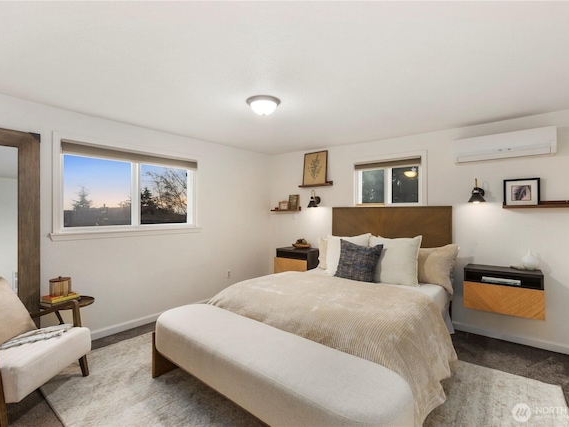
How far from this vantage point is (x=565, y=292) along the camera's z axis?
116 inches

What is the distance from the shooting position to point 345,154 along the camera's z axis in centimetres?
446

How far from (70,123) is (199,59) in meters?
1.95

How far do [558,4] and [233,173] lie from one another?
3.95m

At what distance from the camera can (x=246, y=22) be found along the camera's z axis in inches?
62.8

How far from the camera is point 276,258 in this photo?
4640mm

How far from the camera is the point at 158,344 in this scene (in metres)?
2.41

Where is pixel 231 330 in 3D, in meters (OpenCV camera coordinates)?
(-0.38, 0.83, 2.09)

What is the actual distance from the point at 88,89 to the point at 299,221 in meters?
3.34

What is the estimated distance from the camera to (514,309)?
2861mm

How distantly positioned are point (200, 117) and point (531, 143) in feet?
11.3

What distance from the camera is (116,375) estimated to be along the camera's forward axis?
2479mm

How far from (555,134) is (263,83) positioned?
9.42 ft

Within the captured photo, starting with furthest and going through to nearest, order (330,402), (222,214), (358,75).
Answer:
(222,214)
(358,75)
(330,402)

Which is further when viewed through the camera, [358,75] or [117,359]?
[117,359]

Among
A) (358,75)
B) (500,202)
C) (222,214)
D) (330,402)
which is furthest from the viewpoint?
(222,214)

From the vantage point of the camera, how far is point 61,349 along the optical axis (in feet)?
6.95

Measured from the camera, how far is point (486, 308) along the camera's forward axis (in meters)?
3.01

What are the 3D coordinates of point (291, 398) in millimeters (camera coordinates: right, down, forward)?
(34, 920, 1470)

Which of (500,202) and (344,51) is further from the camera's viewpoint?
(500,202)

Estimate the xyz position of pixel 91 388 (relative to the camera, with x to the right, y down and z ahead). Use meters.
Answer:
(-1.50, 1.36, 2.29)

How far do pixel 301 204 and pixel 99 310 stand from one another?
3.13m
